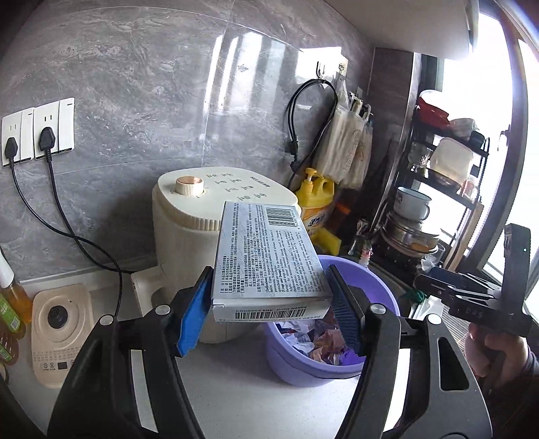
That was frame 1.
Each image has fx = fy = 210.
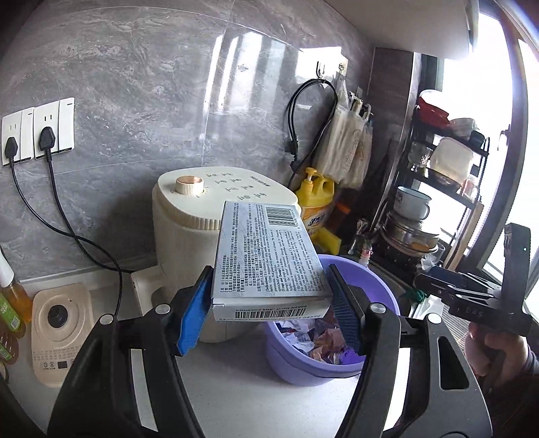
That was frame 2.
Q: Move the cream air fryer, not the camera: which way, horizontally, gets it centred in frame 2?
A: Right
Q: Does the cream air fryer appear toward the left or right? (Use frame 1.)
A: Left
